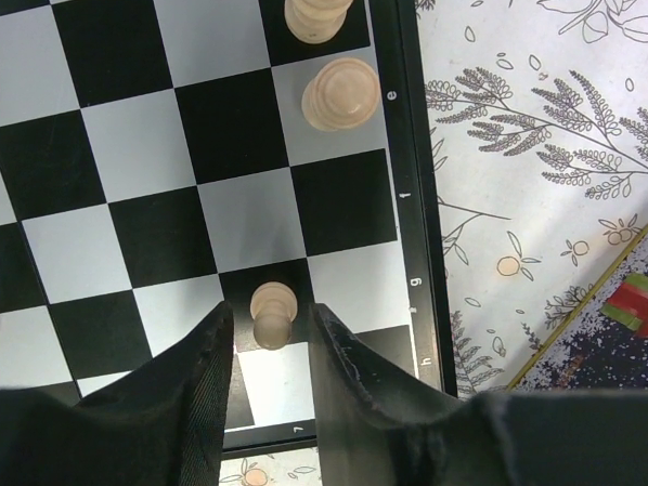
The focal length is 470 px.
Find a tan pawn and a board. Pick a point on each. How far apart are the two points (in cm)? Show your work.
Tan pawn: at (341, 96), depth ≈ 10.3 cm
Board: at (121, 149), depth ≈ 15.4 cm
Gap in the image plane ≈ 6.5 cm
Depth gap = 15.4 - 10.3 = 5.1 cm
Distance = √(gap in the image plane² + depth gap²) = √(6.5² + 5.1²) = 8.3 cm
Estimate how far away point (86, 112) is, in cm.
15.1
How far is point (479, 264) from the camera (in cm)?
17.9
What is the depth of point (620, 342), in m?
0.16
